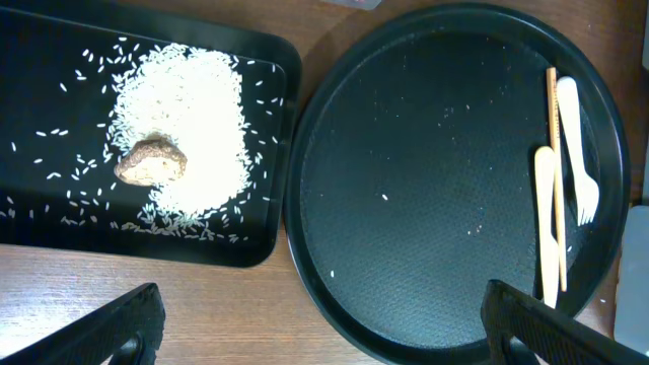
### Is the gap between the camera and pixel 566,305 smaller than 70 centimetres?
yes

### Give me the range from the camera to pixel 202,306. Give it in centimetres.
30.3

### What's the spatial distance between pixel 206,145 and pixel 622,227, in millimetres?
441

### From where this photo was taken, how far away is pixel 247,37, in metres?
0.263

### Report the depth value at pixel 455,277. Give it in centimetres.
34.4

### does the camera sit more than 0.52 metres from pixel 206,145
no

